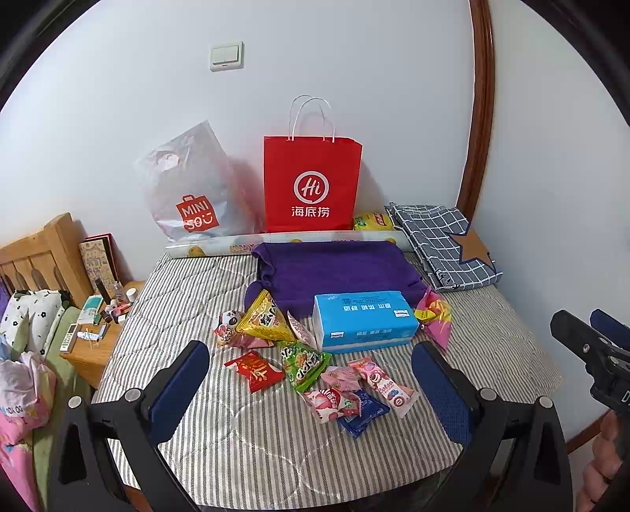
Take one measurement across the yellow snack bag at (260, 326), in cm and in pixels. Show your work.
Actual size ≈ 5.7 cm
Edge pixels: (249, 334), (282, 314)
Apparent size = √((282 − 249)² + (334 − 314)²) = 39 px
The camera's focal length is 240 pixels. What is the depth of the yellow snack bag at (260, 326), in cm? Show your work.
Depth = focal length × actual size ÷ apparent size = 240 × 5.7 ÷ 39 = 35.1 cm
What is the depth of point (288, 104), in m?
0.524
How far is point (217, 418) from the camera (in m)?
0.263
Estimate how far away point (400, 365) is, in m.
0.345
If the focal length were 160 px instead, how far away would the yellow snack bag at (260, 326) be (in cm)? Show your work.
Depth = focal length × actual size ÷ apparent size = 160 × 5.7 ÷ 39 = 23.4 cm
